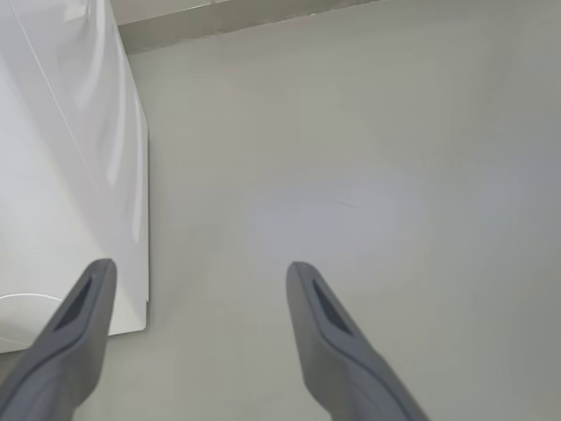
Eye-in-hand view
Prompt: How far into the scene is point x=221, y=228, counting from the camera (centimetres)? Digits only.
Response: 56.8

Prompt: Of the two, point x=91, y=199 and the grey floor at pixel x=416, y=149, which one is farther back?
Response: grey floor at pixel x=416, y=149

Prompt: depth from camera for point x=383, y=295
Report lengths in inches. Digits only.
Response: 19.5

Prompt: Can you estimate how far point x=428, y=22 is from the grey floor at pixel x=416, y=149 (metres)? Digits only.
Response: 0.382

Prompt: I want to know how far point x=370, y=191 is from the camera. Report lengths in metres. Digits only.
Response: 0.600

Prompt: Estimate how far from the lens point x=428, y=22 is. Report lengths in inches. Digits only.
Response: 35.3

